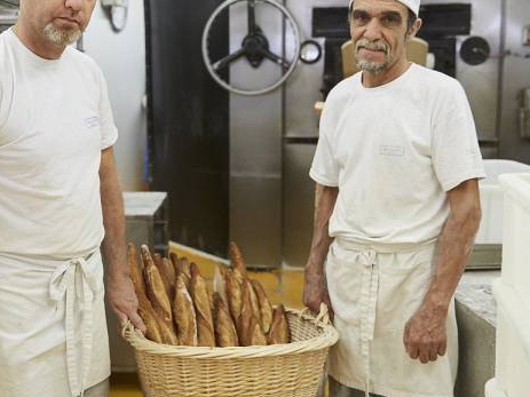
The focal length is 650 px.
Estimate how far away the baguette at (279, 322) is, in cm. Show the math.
Endpoints: (278, 304), (280, 344)
Physical size ≈ 11.6 cm
Size in pixels = √((280 - 278)² + (344 - 304)²) = 40 px
Depth = focal length × physical size / size in pixels = 650 × 11.6 / 40 = 188.5 cm
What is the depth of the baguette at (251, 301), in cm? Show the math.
Endpoints: (248, 279), (256, 321)
Physical size ≈ 13.1 cm
Size in pixels = √((256 - 248)² + (321 - 279)²) = 43 px
Depth = focal length × physical size / size in pixels = 650 × 13.1 / 43 = 198.0 cm
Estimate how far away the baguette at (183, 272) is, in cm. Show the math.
Endpoints: (183, 257), (185, 285)
Physical size ≈ 9.1 cm
Size in pixels = √((185 - 183)² + (285 - 257)²) = 28 px
Depth = focal length × physical size / size in pixels = 650 × 9.1 / 28 = 211.2 cm
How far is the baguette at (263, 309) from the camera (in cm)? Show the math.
Endpoints: (253, 279), (267, 332)
Physical size ≈ 16.5 cm
Size in pixels = √((267 - 253)² + (332 - 279)²) = 55 px
Depth = focal length × physical size / size in pixels = 650 × 16.5 / 55 = 195.0 cm
